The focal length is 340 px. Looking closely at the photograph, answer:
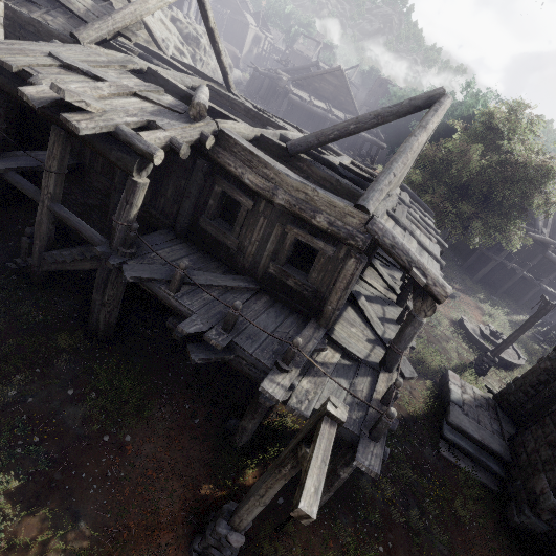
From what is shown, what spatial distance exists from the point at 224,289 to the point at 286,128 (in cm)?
884

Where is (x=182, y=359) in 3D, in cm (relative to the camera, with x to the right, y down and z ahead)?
(-284, 244, 976)

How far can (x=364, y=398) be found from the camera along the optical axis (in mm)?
7622

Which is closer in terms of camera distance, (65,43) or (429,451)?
(65,43)

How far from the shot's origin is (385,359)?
8.65m

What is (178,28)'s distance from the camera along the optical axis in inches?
1157

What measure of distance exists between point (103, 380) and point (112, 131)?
567cm

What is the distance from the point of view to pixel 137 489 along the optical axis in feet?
21.9

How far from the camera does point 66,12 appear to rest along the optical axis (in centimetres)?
1027

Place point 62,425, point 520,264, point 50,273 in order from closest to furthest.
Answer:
point 62,425 → point 50,273 → point 520,264

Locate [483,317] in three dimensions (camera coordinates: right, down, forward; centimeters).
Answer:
(1465, 291, 2427)

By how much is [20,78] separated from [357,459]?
10771mm

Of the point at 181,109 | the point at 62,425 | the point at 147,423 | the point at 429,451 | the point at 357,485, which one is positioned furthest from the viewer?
the point at 429,451

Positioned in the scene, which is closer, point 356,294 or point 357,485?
point 357,485

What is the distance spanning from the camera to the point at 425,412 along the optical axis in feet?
42.6

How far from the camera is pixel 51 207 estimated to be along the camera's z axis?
8243 millimetres

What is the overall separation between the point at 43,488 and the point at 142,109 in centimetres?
799

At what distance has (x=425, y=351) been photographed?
15683 millimetres

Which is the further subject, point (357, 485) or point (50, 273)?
point (50, 273)

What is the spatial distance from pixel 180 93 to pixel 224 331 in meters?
8.46

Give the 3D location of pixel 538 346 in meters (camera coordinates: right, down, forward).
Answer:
(18.75, 4.97, 24.46)

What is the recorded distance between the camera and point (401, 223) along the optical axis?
9.64 metres

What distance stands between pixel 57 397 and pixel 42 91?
633 cm
